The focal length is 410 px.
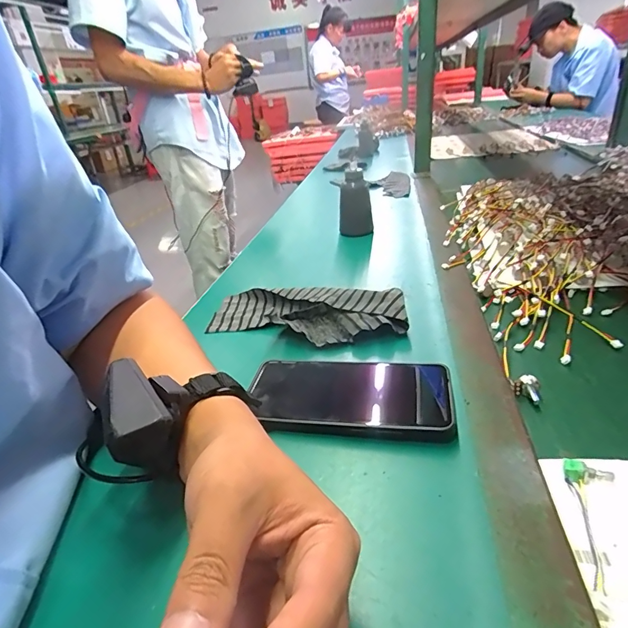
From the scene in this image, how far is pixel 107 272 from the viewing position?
318mm

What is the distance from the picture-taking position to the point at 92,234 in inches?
11.76

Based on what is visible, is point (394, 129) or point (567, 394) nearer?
point (567, 394)

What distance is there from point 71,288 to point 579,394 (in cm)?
40.8

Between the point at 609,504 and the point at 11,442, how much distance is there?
0.367m

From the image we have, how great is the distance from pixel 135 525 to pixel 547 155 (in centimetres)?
155.0

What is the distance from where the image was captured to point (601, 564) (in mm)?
225

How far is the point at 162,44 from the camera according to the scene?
1193 millimetres

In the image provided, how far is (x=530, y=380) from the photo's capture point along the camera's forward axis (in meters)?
0.344

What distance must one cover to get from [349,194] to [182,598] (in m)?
0.620

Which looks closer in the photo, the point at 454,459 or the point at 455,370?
the point at 454,459

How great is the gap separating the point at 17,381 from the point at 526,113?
2.469m

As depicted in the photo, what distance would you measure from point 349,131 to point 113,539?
2.347 m

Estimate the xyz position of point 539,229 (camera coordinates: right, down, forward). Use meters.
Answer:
(0.298, -0.112, 0.545)

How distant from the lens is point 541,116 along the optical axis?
2020 millimetres

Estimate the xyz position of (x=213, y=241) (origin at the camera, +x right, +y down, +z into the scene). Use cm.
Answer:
(-33.6, -24.3, 138.0)

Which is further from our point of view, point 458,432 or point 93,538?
point 458,432

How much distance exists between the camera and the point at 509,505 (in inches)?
9.75

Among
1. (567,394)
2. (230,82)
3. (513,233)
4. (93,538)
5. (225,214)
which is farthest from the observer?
(225,214)

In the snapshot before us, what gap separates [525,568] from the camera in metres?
0.215

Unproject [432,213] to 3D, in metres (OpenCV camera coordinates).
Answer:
(0.224, -0.190, 0.780)

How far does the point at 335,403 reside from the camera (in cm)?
33.7

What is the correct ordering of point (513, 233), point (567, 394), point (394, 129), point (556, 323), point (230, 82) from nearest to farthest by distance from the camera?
point (567, 394)
point (556, 323)
point (513, 233)
point (230, 82)
point (394, 129)
